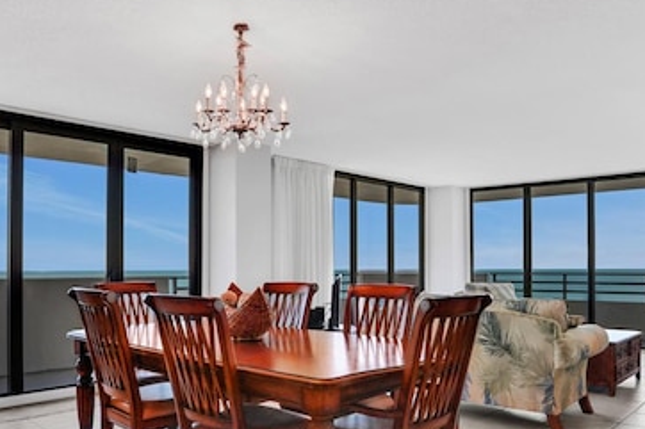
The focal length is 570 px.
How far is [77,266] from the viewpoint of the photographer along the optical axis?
5.71 metres

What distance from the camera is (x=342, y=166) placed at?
7064 mm

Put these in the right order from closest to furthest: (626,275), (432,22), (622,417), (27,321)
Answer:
(432,22) < (622,417) < (27,321) < (626,275)

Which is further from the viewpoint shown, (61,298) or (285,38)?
(61,298)

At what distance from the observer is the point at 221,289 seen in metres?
5.65

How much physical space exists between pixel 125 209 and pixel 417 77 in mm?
2903

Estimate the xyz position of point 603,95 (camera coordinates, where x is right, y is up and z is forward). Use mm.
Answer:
(2016, 844, 4228)

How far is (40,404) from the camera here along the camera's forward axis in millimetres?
4402

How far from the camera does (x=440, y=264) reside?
8.85m

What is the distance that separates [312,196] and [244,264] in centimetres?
142

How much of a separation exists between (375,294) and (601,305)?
5951 mm

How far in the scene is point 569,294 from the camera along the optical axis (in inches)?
322

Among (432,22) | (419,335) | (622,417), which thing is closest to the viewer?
(419,335)

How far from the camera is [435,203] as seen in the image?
29.4 ft

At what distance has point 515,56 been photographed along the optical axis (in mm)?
3463

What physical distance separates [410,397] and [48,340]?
4720 mm

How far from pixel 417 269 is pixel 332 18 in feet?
21.0

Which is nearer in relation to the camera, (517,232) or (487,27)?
(487,27)

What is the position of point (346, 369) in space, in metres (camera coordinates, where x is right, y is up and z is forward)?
(0.08, -0.55, 1.98)

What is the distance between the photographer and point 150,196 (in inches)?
239

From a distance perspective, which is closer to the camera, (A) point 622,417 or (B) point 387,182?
(A) point 622,417

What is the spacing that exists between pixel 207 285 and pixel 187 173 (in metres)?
1.18

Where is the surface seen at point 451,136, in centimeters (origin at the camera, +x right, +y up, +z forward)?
(122, 73, 551)
